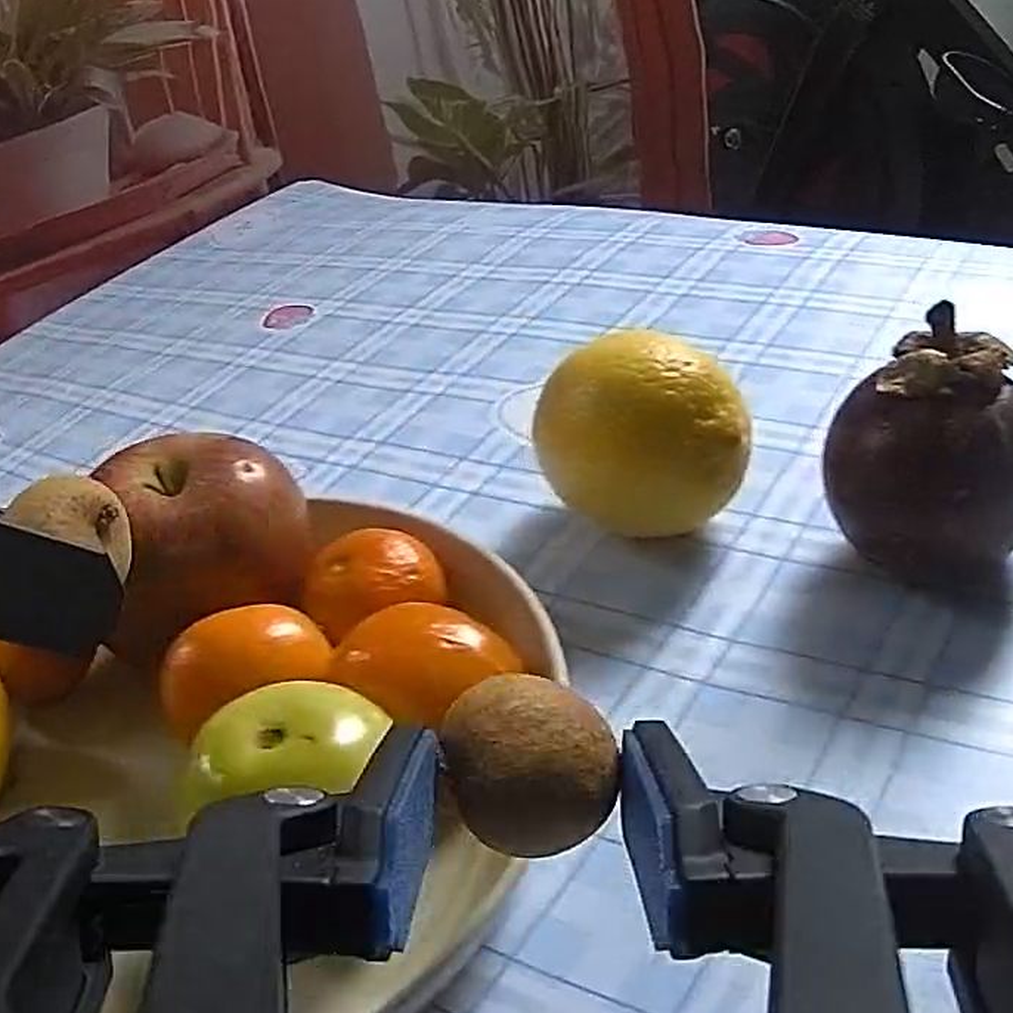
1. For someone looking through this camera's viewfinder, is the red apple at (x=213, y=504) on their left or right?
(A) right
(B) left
B
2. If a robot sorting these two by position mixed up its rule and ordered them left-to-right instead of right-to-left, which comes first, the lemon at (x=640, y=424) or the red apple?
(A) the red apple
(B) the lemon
A
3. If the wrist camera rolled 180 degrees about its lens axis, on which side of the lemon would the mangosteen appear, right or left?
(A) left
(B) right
A
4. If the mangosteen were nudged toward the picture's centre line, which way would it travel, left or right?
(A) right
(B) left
B
